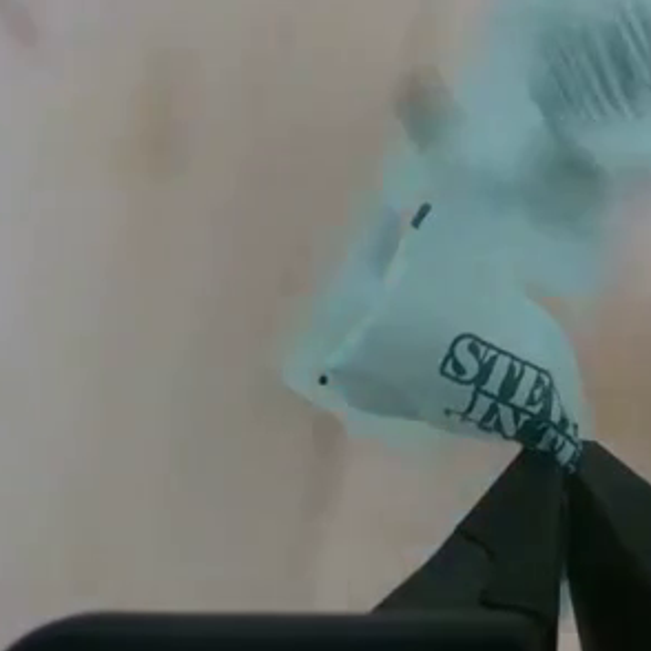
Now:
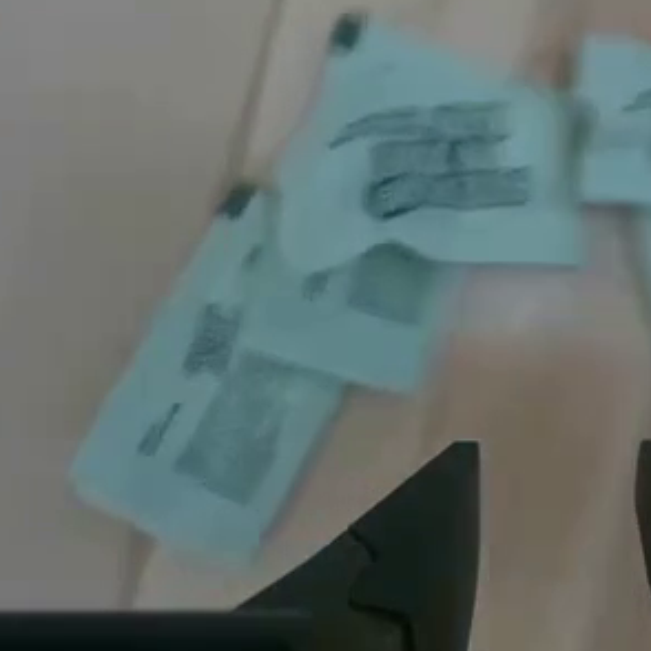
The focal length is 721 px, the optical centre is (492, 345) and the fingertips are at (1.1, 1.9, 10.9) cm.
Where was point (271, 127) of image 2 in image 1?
[447, 52]
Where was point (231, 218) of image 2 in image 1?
[414, 138]
